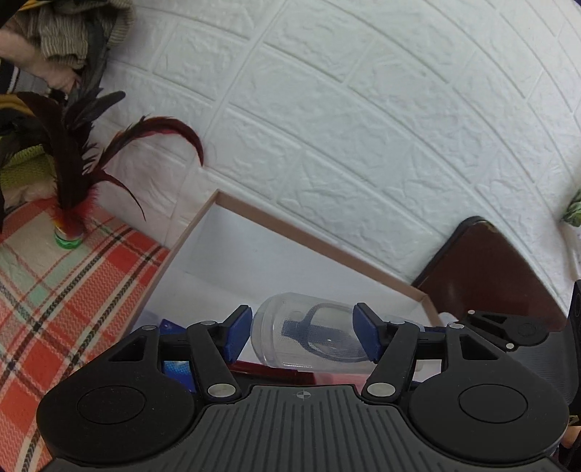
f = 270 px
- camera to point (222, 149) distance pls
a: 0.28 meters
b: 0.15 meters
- a
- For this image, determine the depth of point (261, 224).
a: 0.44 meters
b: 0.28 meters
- b
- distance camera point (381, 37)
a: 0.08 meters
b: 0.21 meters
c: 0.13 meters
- b
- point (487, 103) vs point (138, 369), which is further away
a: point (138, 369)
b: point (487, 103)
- b
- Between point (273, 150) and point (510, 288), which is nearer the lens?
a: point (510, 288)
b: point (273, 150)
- b
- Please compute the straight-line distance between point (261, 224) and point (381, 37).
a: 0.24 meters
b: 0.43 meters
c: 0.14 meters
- a
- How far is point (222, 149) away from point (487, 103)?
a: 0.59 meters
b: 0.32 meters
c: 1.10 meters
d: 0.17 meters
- b
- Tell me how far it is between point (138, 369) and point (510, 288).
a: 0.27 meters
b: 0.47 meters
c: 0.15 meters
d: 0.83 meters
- b
